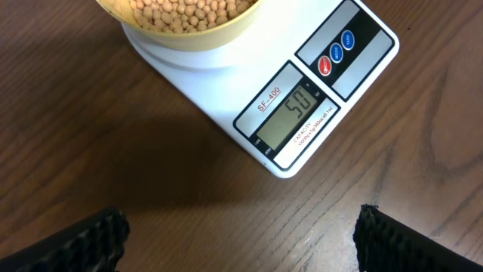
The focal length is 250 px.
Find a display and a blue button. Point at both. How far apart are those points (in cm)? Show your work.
Display: pixel (287, 117), depth ≈ 18.0 cm
Blue button: pixel (348, 38), depth ≈ 19.2 cm
Difference across the image ≈ 8.0 cm
Depth difference = 19.2 - 18.0 = 1.2 cm
Distance = √(difference across the image² + depth difference²) = √(8.0² + 1.2²) = 8.1 cm
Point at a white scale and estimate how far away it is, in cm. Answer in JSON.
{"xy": [277, 84], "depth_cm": 18.2}
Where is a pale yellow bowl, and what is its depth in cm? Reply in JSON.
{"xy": [207, 40], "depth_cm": 14.8}
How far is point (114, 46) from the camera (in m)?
0.201
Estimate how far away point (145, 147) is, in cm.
18.9
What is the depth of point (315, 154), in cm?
19.0
